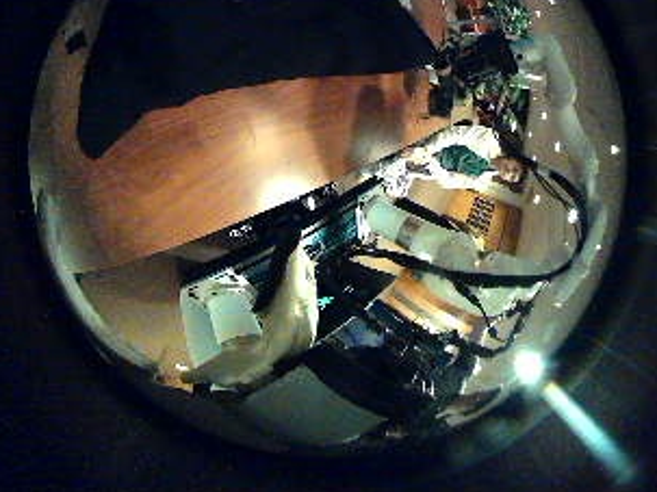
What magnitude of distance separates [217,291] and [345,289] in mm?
282

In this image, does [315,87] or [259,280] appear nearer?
[315,87]

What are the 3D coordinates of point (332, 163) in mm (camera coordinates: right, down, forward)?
(8, -133, 249)

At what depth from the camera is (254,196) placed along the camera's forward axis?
0.209 m

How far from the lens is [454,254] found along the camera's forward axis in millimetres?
326

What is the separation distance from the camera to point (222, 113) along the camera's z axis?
0.381ft

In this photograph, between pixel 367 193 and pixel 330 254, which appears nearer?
pixel 367 193

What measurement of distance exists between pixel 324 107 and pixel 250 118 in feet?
0.362

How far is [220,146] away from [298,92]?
0.123m

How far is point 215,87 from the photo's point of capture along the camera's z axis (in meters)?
0.082

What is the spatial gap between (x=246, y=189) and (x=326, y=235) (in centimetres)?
26.9

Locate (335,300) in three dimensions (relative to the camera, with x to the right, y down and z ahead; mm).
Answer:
(18, 159, 506)

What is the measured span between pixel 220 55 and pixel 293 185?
0.194 meters

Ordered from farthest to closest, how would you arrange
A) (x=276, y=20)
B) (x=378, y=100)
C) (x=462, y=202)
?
(x=462, y=202) → (x=378, y=100) → (x=276, y=20)

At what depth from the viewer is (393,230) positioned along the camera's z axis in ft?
1.382

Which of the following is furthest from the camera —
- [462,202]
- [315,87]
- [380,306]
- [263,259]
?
[462,202]

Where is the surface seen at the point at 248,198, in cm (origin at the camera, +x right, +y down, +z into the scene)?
(-10.9, -5.6, 20.5)

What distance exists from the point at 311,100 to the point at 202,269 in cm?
39.2

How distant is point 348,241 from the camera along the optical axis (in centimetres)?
52.6

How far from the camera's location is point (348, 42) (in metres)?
0.095

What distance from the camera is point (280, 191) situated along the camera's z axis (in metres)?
0.228

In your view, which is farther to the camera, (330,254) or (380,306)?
(380,306)

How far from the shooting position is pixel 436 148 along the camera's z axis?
703mm
